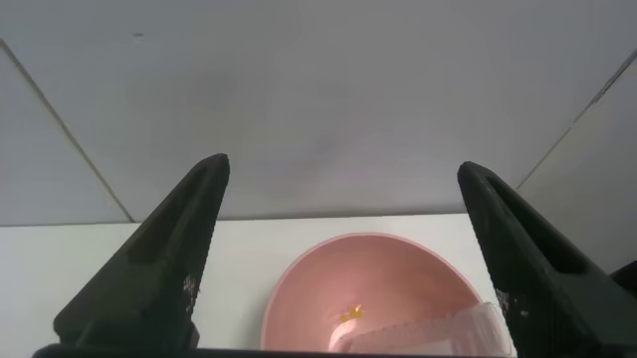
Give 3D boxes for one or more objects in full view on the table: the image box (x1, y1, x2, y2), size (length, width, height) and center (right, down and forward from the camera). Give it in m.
1. pink bowl: [261, 233, 480, 352], [0.142, 0.065, 0.071], [0.028, 0.092, 0.253] m

